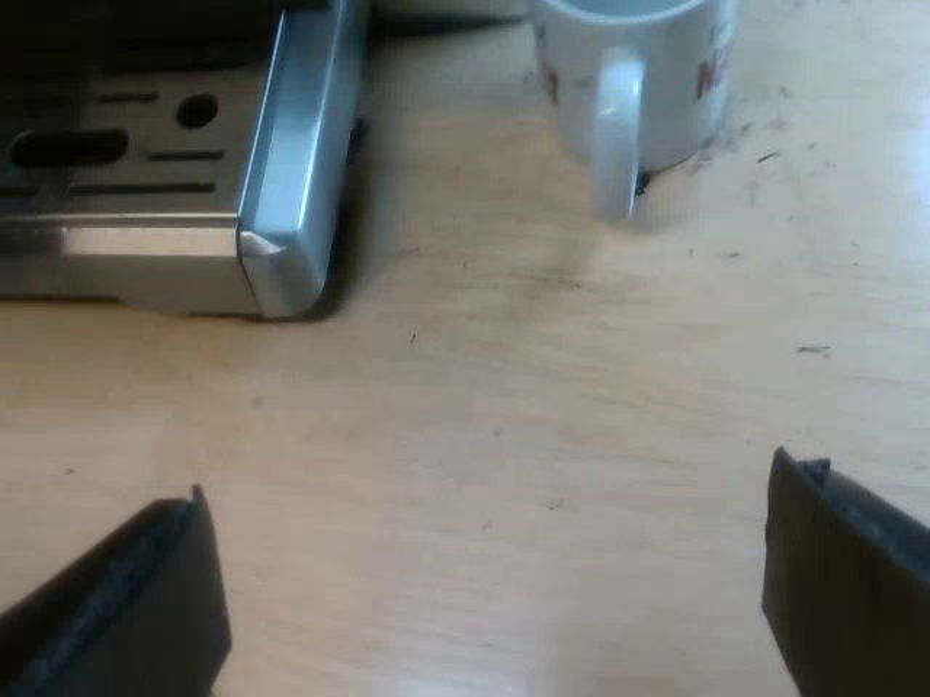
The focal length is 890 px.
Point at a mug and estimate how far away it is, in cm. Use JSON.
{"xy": [632, 87], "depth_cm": 32.1}
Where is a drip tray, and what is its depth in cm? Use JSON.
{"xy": [292, 174], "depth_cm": 36.1}
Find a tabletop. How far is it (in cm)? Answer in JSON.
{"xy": [509, 436], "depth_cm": 36.0}
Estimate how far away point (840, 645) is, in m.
0.09
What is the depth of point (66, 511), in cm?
37.7
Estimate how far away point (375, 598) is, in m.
0.34
